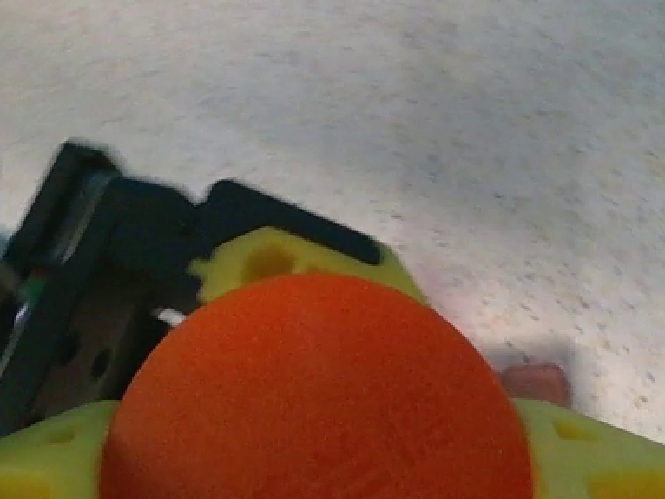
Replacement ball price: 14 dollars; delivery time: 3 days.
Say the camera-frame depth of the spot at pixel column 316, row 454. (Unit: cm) around 7.0 cm
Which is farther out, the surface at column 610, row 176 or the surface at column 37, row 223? the surface at column 610, row 176
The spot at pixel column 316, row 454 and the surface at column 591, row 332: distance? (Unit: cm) around 29.1 cm
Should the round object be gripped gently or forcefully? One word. Gently
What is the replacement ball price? 14 dollars
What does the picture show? A round orange object sits between yellow gripper fingers, with a dark mechanical part behind it and a speckled pale surface beyond.
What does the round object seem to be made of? Foam or sponge-like material
